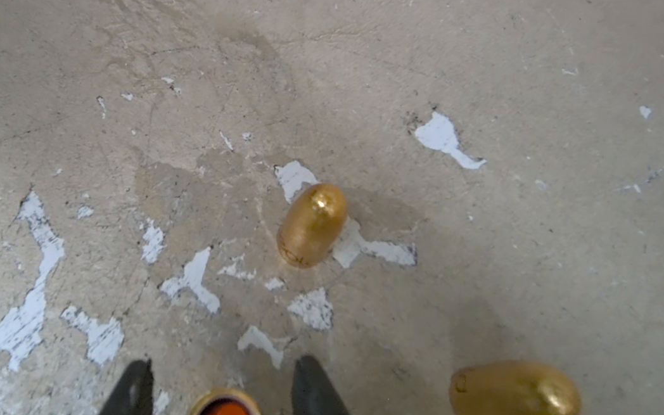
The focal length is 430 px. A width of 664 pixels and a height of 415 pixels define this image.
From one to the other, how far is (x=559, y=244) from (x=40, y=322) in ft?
0.665

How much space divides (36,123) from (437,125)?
0.597ft

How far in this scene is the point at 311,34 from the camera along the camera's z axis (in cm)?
21.8

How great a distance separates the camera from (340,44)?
221mm

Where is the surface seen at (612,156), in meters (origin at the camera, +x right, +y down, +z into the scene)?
(0.124, -0.025, 0.236)

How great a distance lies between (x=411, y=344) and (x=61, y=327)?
12.2cm

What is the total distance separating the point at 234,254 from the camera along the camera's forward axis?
6.40 inches

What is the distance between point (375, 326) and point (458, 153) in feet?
0.283

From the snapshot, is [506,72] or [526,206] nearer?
[526,206]

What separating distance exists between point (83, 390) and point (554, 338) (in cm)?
16.7

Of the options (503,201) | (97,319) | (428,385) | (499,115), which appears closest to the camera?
(97,319)

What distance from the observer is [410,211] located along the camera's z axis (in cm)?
19.3

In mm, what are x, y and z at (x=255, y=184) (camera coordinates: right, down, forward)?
(-32, -9, 176)

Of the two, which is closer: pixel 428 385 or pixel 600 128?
pixel 428 385

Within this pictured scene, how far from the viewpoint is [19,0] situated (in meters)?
0.174

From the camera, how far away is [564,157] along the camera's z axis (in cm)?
22.8

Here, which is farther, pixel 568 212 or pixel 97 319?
pixel 568 212

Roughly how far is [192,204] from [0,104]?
0.318ft

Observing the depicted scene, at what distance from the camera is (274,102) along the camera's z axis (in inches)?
7.68

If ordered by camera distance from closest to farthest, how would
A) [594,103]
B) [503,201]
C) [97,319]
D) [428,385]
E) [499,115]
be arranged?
[97,319]
[428,385]
[503,201]
[499,115]
[594,103]

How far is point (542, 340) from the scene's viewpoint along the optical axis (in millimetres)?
188

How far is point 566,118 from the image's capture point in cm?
24.0

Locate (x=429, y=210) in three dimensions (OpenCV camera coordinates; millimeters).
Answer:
(38, -1, 196)
